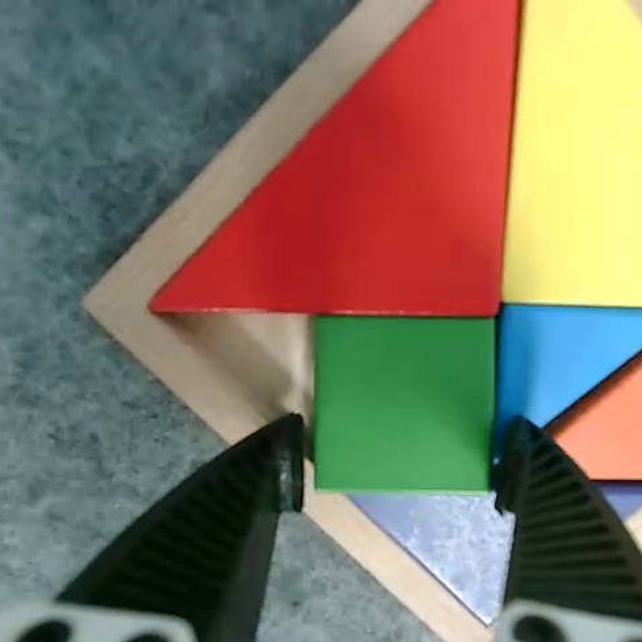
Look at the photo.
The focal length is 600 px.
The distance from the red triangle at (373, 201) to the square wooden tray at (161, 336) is 5.1 cm.
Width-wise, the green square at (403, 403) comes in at 3.6 cm.
